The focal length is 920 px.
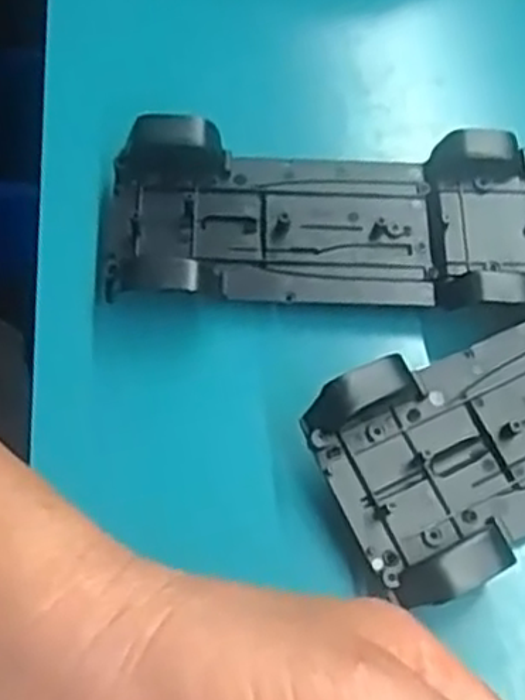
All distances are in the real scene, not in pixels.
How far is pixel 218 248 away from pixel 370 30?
0.718 feet

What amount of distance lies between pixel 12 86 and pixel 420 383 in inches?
30.22

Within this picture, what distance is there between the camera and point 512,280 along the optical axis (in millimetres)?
344

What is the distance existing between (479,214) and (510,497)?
11.7 cm

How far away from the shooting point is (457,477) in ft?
1.059

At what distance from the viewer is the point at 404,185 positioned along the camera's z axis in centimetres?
38.0

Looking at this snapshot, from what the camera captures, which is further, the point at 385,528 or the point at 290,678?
the point at 385,528

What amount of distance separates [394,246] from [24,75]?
710 mm

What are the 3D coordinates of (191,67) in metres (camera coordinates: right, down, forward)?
(-0.038, -0.152, 0.490)

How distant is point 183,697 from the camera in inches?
7.23

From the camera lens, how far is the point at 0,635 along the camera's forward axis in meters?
0.200

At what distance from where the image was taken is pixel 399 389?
313 mm

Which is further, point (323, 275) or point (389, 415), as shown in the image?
point (323, 275)

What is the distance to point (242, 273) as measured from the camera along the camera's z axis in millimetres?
364

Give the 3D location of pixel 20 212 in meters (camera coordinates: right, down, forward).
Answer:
(-0.239, -0.137, 0.919)

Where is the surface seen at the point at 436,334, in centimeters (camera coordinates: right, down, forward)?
(6.7, -0.6, 35.2)

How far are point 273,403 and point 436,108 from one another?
174mm

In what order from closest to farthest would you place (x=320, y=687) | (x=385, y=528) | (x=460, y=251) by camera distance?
(x=320, y=687), (x=385, y=528), (x=460, y=251)

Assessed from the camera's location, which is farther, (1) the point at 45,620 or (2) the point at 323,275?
(2) the point at 323,275

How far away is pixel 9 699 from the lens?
200mm

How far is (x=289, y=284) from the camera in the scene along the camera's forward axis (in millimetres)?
364

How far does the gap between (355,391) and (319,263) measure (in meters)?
0.076

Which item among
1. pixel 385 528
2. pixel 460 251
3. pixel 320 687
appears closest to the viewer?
pixel 320 687
